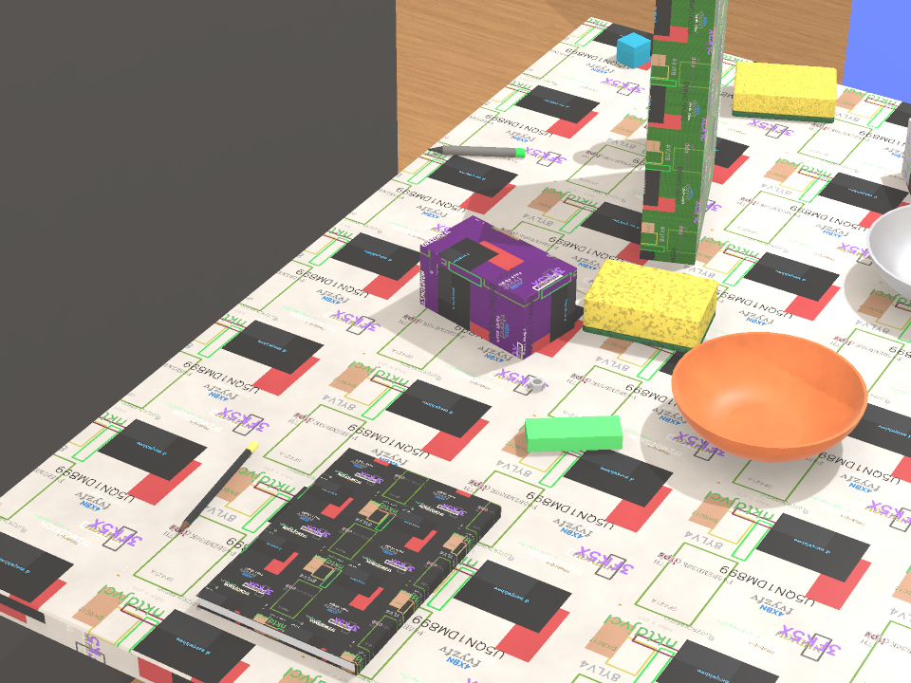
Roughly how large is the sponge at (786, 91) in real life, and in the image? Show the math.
Physical span ≈ 11.5 cm
Edge pixels: (733, 88), (836, 95)
Apparent span = √((836 - 733)² + (95 - 88)²) = 103 px
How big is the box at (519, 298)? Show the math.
Physical span ≈ 16.7 cm
Edge pixels: (420, 249), (574, 326)
Apparent span = √((574 - 420)² + (326 - 249)²) = 172 px
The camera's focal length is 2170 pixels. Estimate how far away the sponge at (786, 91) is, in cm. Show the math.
Distance from the camera = focal length · physical span / apparent span = 2170 · 11.5 / 103 = 242.3 cm
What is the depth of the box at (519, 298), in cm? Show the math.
Distance from the camera = focal length · physical span / apparent span = 2170 · 16.7 / 172 = 210.7 cm
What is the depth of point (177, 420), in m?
1.985
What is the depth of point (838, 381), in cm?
198.7
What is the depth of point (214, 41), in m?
2.486
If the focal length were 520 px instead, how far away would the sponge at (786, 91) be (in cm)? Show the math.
Distance from the camera = focal length · physical span / apparent span = 520 · 11.5 / 103 = 58.1 cm
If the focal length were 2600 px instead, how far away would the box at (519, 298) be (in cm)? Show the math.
Distance from the camera = focal length · physical span / apparent span = 2600 · 16.7 / 172 = 252.4 cm
